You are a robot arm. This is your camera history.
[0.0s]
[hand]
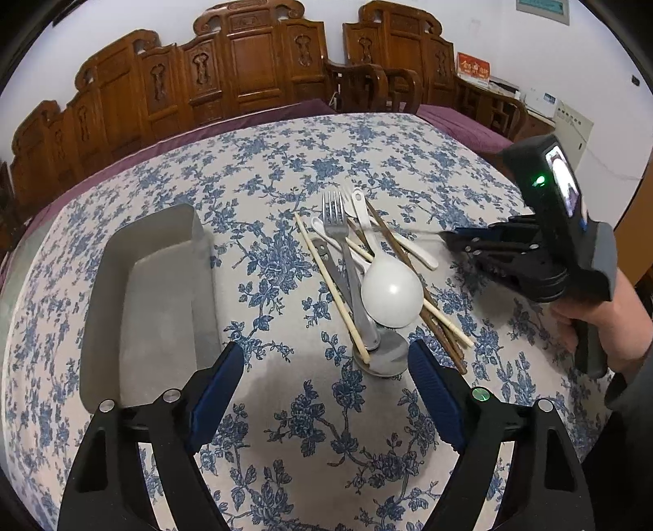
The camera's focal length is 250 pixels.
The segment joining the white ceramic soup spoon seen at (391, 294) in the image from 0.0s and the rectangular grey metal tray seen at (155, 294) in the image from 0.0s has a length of 237 millimetres.
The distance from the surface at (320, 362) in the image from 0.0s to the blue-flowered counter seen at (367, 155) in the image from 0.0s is 355 millimetres.
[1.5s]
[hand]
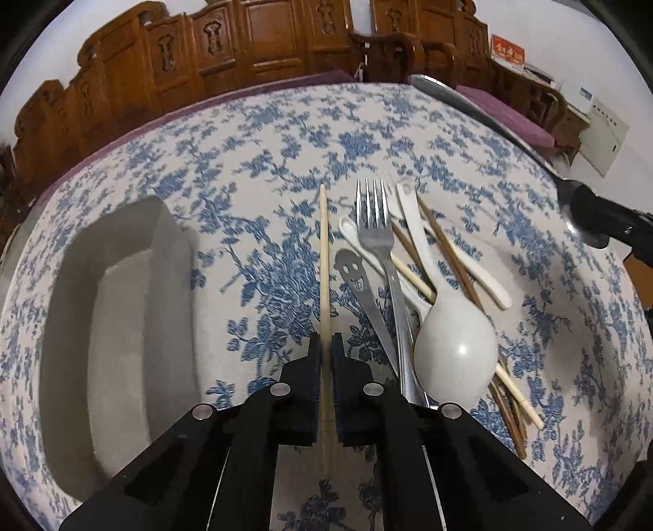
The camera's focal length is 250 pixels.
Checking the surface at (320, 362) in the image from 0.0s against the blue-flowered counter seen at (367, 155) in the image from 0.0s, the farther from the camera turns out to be the blue-flowered counter seen at (367, 155) in the image from 0.0s.
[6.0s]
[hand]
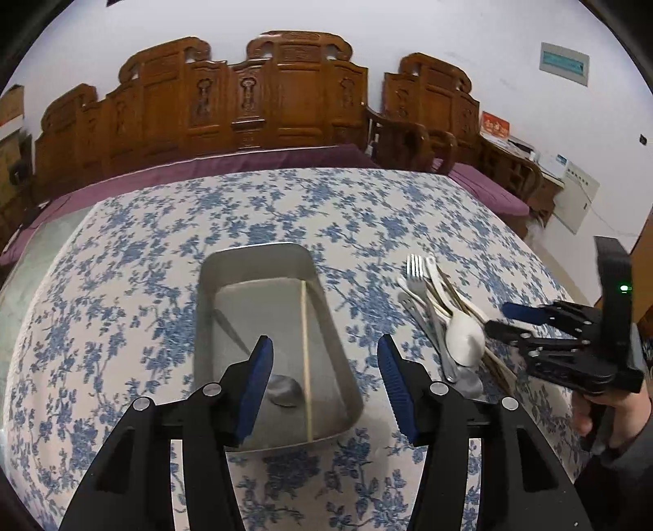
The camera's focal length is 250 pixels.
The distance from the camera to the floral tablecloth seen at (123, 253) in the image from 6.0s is 323 millimetres.
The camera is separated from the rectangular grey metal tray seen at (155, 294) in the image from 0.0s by 223 millimetres.
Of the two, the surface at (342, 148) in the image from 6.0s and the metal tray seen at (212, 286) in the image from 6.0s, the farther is the surface at (342, 148) in the image from 6.0s.
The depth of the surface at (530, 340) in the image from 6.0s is 153 millimetres.
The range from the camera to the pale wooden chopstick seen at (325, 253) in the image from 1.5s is 172 millimetres.
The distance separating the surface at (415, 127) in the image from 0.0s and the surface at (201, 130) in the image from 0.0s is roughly 864 millimetres.
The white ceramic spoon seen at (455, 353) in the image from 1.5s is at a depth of 116 millimetres.
